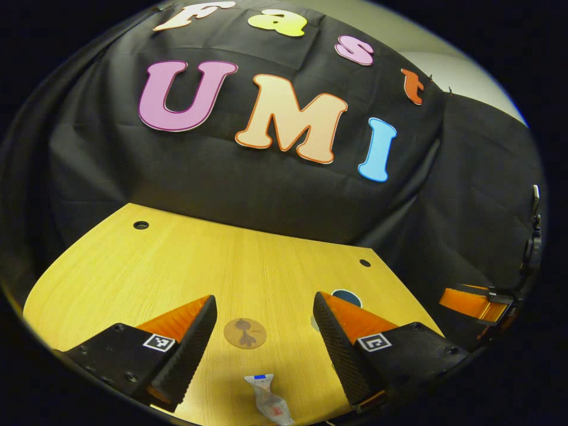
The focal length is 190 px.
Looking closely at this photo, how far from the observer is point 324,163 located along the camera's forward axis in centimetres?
61.9

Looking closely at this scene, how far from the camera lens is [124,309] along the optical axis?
208 millimetres

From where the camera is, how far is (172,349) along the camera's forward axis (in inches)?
2.13

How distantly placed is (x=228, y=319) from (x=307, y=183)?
1.714ft

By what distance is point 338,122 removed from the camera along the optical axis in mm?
568

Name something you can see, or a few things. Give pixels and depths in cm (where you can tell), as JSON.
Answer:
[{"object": "desktop", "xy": [172, 266], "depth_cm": 37.3}, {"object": "toothpaste", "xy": [267, 400]}, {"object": "coaster", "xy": [245, 333], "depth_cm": 28.0}]

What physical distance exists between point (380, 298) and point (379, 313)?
0.264 feet

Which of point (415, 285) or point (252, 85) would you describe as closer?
point (252, 85)

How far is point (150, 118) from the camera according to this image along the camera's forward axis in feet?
1.359

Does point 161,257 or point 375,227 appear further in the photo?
point 375,227

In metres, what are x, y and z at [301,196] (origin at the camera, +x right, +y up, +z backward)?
(0.062, 0.065, -0.662)

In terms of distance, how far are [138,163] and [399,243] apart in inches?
46.90

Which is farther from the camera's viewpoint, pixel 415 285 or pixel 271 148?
pixel 415 285

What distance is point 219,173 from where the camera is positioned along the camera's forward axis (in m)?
0.566

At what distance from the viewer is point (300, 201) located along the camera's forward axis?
67.0cm

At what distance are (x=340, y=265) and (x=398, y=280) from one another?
287mm

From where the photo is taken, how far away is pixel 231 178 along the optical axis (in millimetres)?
583

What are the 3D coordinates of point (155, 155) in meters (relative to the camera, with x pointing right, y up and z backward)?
(-0.409, 0.218, -0.482)
